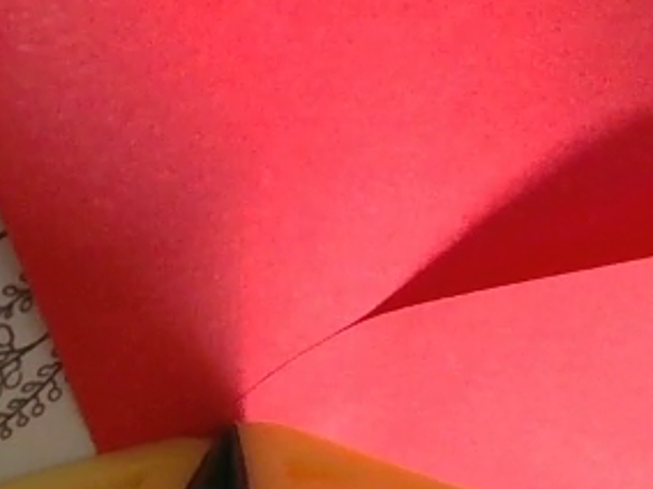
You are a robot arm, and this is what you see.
depth of point column 167, row 181
(in inches)
Answer:
2.9 in
For point column 520, row 155 and point column 545, row 372, whose distance to the camera is larger?
Answer:
point column 545, row 372
depth from camera for point column 185, row 340
(in inches)
Answer:
3.3 in
depth from camera for point column 571, row 199
(in inches)
Answer:
4.3 in
